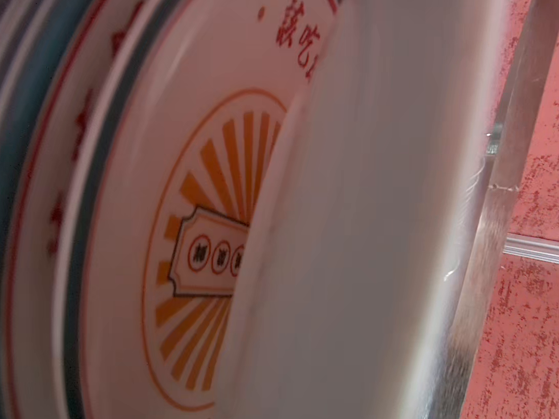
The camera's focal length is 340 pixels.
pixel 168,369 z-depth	94 millimeters.
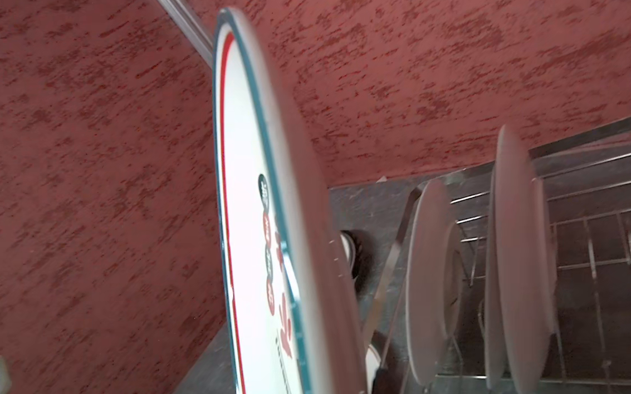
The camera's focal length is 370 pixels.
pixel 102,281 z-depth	730 millimeters.
